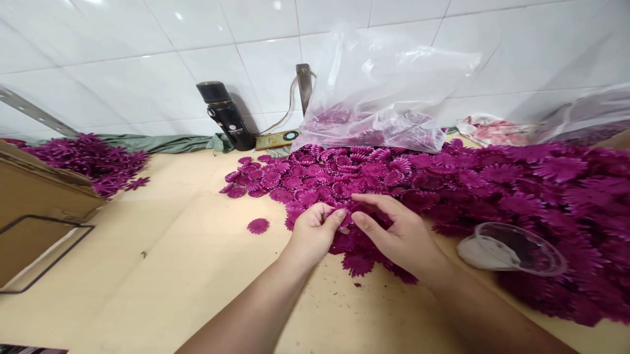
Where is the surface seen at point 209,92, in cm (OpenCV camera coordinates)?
(-24.6, -27.6, 37.8)

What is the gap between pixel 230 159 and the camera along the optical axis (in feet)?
1.663

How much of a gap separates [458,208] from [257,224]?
0.335m

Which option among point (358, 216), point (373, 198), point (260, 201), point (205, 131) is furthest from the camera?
point (205, 131)

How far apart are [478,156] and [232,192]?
494 millimetres

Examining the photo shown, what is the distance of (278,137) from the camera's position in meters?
0.526

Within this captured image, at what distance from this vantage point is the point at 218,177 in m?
0.435

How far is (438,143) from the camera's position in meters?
0.300

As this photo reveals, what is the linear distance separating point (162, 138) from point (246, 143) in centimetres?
33.9

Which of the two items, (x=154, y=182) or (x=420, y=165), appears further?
(x=154, y=182)

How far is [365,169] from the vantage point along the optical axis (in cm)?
31.9

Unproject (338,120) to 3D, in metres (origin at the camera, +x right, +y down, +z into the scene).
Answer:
(0.067, -0.181, 0.368)

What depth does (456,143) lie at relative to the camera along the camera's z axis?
313mm

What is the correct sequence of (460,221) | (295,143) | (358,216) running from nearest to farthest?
(358,216) < (460,221) < (295,143)

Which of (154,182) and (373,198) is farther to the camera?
(154,182)

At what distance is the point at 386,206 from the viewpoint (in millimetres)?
180

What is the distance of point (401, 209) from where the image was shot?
0.174 meters

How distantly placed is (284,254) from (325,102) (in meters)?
0.388

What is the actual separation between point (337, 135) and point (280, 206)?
239mm

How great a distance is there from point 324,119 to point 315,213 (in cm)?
30.0

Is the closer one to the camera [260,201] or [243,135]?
[260,201]

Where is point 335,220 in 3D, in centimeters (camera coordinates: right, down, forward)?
(3.3, 7.2, 19.6)

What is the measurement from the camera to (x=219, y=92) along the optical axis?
383mm
